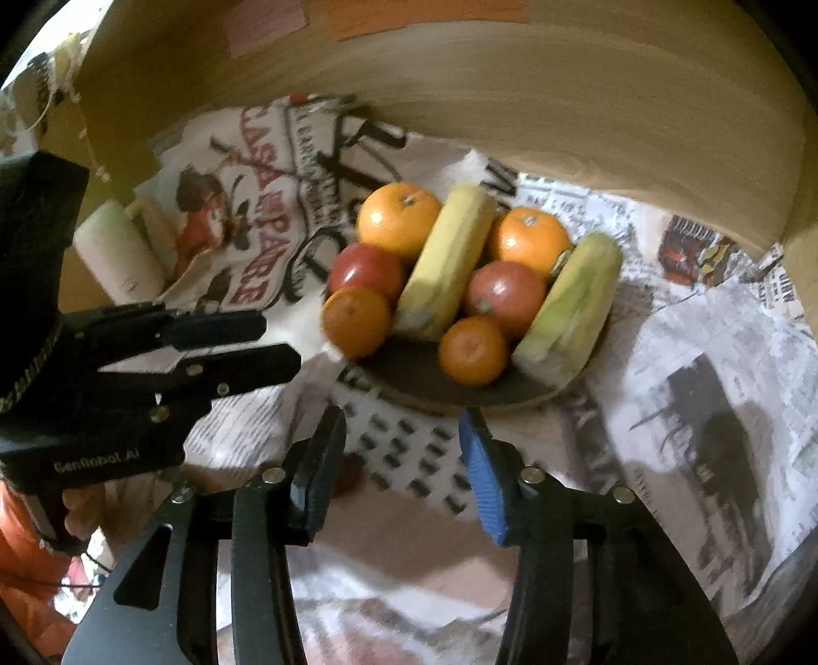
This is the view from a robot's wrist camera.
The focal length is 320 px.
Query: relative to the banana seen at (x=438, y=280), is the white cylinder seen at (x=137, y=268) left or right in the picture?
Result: Left
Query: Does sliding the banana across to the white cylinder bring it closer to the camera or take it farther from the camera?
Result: Farther
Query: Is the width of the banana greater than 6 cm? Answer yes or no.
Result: No
